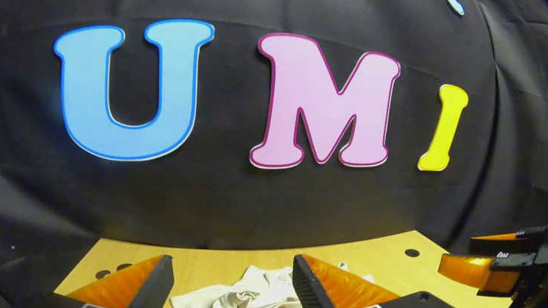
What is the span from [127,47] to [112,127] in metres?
0.183

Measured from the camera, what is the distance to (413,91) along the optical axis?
51.8 cm

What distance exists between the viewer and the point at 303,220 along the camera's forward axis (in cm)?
59.7

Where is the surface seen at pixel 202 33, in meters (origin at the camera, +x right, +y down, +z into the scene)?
(-0.124, -0.255, 0.378)

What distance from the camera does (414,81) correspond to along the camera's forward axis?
0.511m

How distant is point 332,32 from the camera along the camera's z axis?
1.432 ft

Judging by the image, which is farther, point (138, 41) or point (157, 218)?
point (157, 218)

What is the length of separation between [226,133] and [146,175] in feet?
0.663

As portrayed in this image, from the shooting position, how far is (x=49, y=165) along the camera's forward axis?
1.250 ft

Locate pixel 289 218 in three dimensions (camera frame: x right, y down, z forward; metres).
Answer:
(0.043, 0.183, 0.584)

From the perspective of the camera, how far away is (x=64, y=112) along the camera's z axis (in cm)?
34.6

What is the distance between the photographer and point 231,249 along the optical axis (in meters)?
0.611

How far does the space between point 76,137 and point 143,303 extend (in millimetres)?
474

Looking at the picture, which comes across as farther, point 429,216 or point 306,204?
point 429,216

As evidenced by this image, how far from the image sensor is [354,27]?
0.443m

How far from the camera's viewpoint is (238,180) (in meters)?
0.507

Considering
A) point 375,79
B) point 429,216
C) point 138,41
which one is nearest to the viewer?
point 138,41

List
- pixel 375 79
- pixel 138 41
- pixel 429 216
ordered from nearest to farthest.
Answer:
pixel 138 41
pixel 375 79
pixel 429 216

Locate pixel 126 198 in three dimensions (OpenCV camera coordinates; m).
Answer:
(-0.337, 0.119, 0.470)

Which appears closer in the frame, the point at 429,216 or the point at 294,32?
the point at 294,32

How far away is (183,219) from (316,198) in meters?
0.328

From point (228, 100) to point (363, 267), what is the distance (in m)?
0.625

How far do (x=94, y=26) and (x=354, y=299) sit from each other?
581 mm
